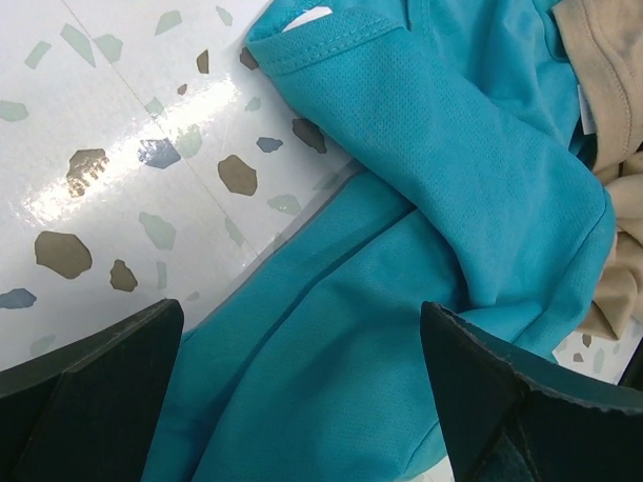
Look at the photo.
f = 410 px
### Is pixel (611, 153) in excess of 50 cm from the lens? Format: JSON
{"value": false}

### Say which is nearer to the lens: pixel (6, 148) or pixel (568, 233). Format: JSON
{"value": "pixel (6, 148)"}

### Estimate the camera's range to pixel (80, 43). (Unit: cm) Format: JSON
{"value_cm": 14.5}

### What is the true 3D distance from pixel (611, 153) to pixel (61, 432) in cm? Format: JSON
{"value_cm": 28.3}

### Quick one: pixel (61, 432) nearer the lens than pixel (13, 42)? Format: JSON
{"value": true}

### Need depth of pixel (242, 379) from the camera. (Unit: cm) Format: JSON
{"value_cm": 15.9}

